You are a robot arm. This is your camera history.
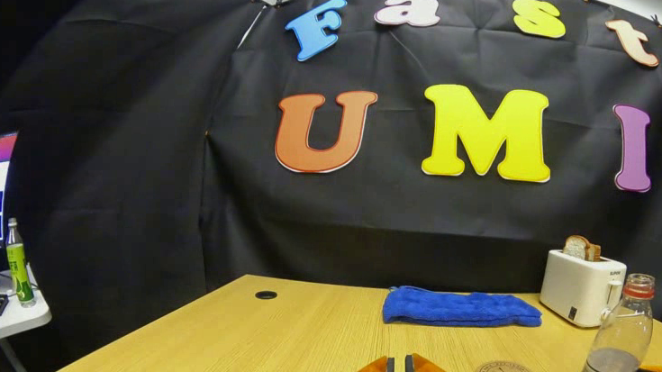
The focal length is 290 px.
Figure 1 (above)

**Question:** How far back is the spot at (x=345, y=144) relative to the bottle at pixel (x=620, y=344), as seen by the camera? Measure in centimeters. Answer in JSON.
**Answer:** {"value_cm": 69.9}

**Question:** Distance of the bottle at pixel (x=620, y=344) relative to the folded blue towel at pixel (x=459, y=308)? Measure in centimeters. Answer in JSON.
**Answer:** {"value_cm": 40.9}

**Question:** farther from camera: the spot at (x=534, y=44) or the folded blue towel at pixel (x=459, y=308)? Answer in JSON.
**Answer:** {"value": "spot at (x=534, y=44)"}

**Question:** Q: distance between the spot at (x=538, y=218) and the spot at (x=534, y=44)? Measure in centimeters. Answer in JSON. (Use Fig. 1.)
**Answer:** {"value_cm": 65.9}

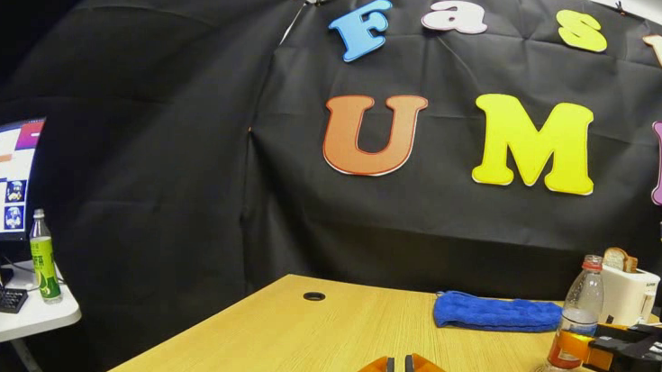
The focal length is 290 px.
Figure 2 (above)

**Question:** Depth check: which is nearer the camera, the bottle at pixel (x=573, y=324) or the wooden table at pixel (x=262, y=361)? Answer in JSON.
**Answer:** {"value": "bottle"}

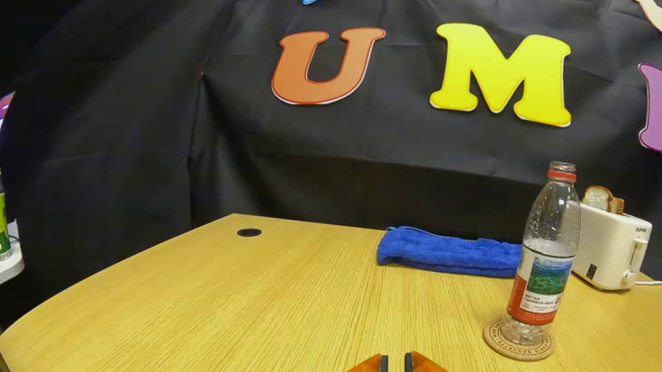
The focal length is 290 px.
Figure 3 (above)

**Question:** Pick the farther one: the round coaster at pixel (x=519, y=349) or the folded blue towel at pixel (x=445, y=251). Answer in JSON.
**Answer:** {"value": "folded blue towel"}

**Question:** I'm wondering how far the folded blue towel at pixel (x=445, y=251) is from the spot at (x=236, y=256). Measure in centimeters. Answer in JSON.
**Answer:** {"value_cm": 36.6}

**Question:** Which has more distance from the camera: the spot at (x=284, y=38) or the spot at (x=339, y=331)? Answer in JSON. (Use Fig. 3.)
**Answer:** {"value": "spot at (x=284, y=38)"}

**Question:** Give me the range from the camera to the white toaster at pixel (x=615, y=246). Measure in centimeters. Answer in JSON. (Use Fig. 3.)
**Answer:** {"value_cm": 29.4}

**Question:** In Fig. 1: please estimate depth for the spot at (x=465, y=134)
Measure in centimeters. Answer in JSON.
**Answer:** {"value_cm": 68.4}

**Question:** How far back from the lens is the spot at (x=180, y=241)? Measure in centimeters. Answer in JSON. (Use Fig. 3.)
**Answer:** {"value_cm": 52.1}

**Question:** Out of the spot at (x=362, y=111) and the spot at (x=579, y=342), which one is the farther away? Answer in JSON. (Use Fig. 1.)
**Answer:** {"value": "spot at (x=362, y=111)"}

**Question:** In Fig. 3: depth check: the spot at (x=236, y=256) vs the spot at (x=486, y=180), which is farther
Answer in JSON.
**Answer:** {"value": "spot at (x=486, y=180)"}

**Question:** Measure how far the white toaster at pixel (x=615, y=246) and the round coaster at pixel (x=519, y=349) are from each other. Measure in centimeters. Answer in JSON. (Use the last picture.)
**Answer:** {"value_cm": 31.3}

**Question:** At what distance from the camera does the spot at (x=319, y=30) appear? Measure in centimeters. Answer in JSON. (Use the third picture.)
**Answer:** {"value_cm": 74.4}

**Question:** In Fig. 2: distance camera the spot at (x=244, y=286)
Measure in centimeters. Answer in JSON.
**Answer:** {"value_cm": 85.3}

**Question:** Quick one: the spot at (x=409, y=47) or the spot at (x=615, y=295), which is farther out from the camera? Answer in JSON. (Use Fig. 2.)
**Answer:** {"value": "spot at (x=409, y=47)"}

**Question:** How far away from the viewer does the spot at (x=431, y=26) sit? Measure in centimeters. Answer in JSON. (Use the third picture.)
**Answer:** {"value_cm": 62.7}

